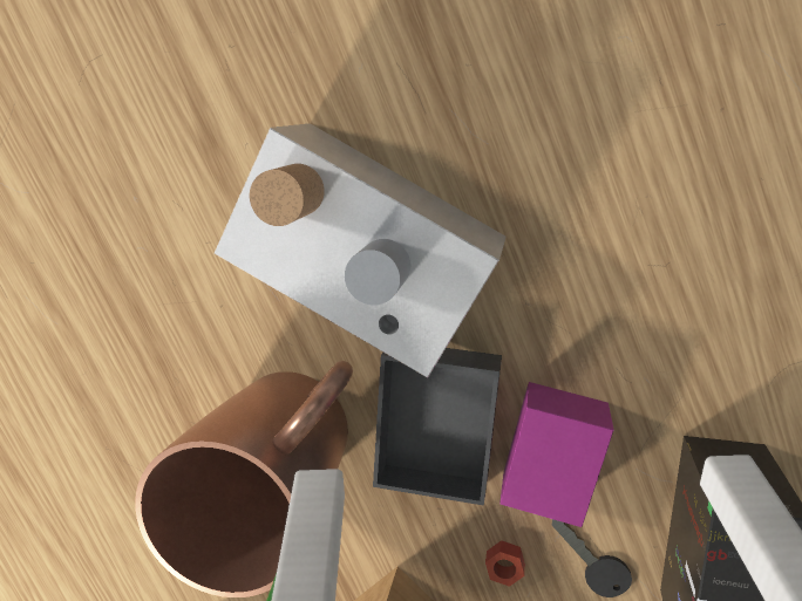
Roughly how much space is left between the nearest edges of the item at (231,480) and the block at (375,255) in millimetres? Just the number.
18
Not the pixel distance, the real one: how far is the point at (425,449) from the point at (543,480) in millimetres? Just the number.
69
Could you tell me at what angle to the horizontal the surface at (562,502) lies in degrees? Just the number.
0
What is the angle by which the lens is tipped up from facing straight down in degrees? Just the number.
21
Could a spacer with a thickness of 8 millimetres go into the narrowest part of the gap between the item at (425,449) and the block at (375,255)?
nope
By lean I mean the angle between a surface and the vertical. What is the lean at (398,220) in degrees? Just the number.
90
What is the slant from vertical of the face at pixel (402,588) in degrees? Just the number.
0
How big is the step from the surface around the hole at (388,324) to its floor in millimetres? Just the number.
14
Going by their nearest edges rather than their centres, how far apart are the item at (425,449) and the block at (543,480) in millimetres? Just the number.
8
